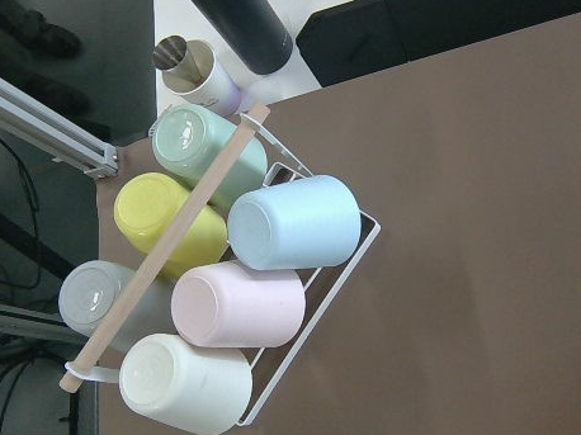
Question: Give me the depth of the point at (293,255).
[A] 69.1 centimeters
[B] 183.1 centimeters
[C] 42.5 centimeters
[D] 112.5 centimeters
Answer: [C]

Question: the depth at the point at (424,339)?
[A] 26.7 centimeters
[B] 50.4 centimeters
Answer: [B]

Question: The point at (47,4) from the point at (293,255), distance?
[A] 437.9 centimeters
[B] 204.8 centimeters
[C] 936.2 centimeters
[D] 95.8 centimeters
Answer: [B]

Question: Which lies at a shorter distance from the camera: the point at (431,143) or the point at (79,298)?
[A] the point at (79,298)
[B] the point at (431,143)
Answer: [A]

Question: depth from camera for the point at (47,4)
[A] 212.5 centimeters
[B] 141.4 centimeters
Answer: [A]

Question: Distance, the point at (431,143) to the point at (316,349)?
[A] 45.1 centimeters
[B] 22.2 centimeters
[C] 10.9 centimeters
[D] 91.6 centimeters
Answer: [B]

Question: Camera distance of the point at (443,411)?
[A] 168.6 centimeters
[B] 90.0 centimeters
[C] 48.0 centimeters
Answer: [C]

